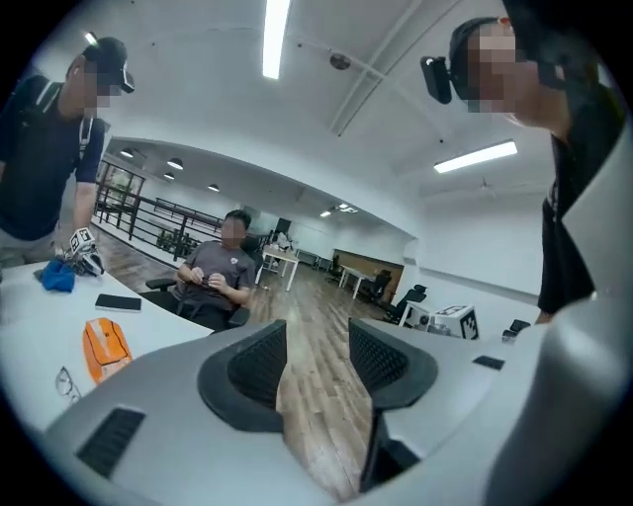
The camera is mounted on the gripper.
1. What distance separates the point at (318, 267) from the point at (342, 270) in metres? No need to be exact.
0.9 m
2. Where along the depth axis is the office chair at (239, 317), counting from the camera in metres? No need to be exact.
0.7 m
3. What distance separates the point at (349, 193) from the point at (362, 192) in metres? No need to be exact.
0.3 m
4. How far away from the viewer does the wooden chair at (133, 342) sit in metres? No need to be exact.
no wooden chair in view
